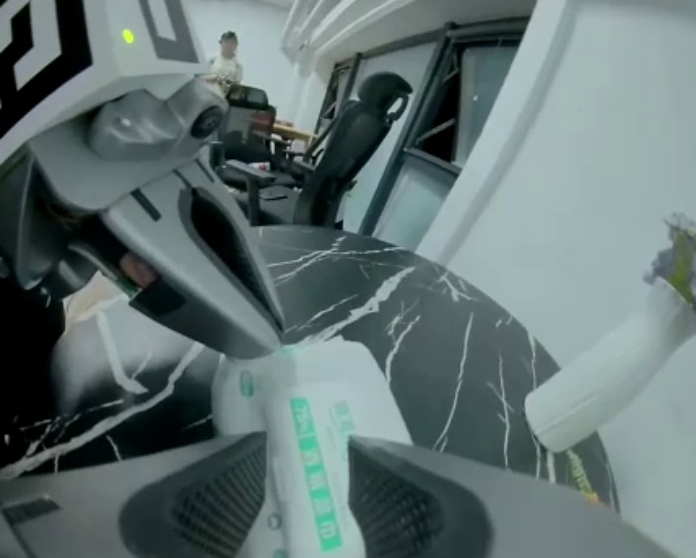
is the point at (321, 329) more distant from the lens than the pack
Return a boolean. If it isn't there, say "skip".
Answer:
true
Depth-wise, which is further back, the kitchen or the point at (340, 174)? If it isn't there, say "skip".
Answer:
skip
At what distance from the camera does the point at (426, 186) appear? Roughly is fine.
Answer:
56 in
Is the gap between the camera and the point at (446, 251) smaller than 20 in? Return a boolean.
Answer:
false
